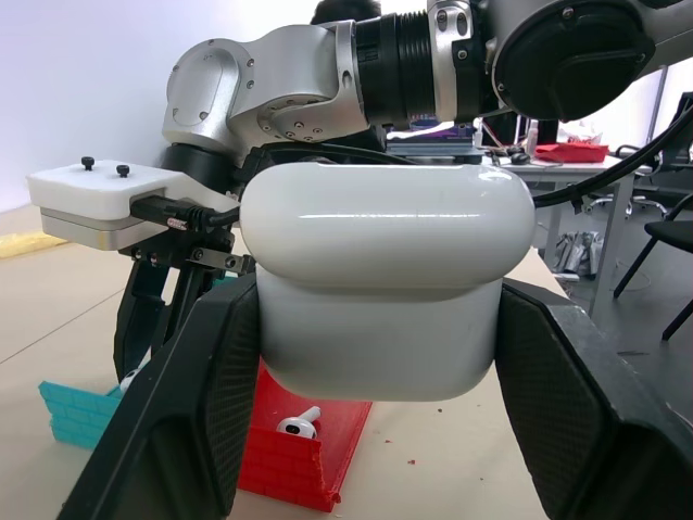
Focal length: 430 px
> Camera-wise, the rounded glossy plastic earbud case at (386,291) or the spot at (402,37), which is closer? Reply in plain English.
It's the rounded glossy plastic earbud case at (386,291).
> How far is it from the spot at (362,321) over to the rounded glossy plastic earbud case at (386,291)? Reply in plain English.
Around 0.8 centimetres, point to point.
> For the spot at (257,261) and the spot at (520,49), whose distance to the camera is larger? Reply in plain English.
My answer is the spot at (520,49).
